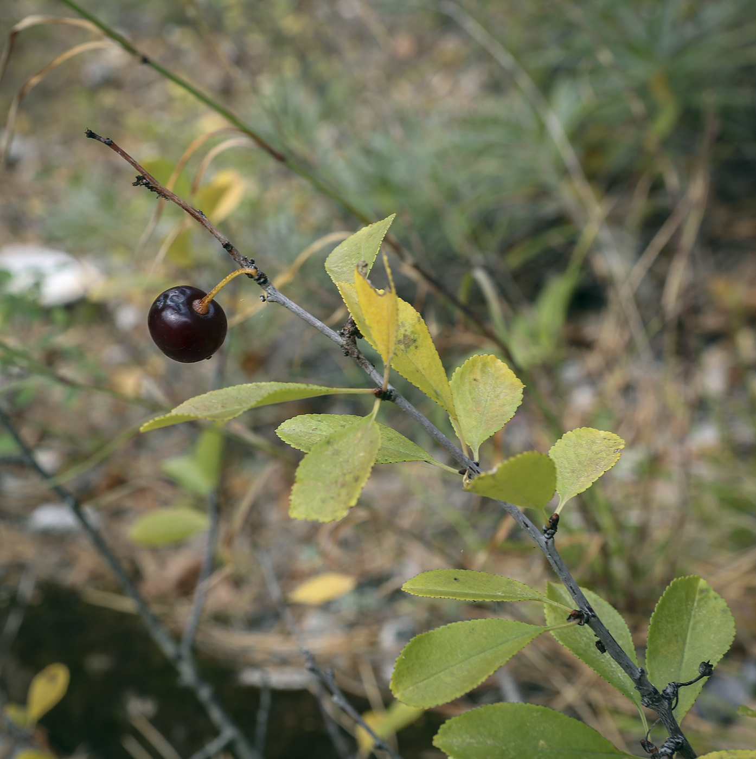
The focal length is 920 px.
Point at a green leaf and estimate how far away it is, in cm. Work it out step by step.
Location: (239, 402)
Edges: (140, 427), (367, 391)
Size in the image = √((367 − 140)² + (427 − 391)²) = 230 px
True size ≈ 3.8 cm
Distance from the camera = focal length × true size / size in the image = 920 × 3.8 / 230 = 15.2 cm
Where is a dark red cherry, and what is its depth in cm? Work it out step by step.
Location: (186, 325)
Edges: (155, 299), (216, 350)
Size in the image = √((216 − 155)² + (350 − 299)²) = 80 px
True size ≈ 1.5 cm
Distance from the camera = focal length × true size / size in the image = 920 × 1.5 / 80 = 17.2 cm
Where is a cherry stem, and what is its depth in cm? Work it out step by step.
Location: (218, 288)
Edges: (194, 309), (252, 267)
Size in the image = √((252 − 194)² + (309 − 267)²) = 72 px
True size ≈ 1.3 cm
Distance from the camera = focal length × true size / size in the image = 920 × 1.3 / 72 = 16.6 cm
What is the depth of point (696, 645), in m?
0.18
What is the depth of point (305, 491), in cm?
14.7
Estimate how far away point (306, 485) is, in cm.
14.9
